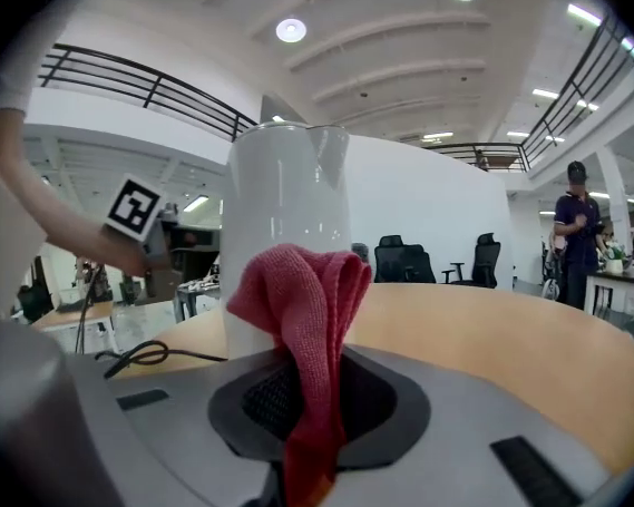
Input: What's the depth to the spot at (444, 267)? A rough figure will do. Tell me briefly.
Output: 2.3 meters, roughly.
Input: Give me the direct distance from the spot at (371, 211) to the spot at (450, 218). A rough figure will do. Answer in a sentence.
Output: The distance is about 1.3 meters.
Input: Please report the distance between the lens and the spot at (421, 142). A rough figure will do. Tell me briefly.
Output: Somewhere near 5.8 meters.
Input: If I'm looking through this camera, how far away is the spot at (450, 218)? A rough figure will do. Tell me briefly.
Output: Roughly 2.3 meters.
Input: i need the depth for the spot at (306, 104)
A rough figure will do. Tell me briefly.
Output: Somewhere near 4.3 meters.
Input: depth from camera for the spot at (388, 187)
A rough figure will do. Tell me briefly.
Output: Approximately 2.7 meters.
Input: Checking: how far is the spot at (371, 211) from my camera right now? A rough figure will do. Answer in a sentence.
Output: The camera is 2.8 meters from the spot at (371, 211).
